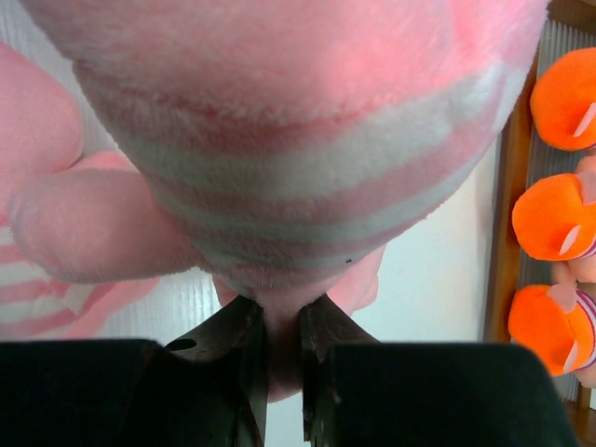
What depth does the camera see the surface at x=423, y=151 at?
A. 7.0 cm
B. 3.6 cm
A
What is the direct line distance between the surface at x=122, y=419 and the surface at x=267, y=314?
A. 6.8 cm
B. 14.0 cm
A
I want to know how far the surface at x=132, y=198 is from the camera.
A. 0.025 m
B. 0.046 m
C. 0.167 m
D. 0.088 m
D
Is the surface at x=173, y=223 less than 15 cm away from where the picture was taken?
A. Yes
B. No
A
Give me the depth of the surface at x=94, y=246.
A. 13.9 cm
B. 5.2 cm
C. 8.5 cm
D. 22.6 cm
C
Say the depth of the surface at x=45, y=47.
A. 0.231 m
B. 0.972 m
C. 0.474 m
A
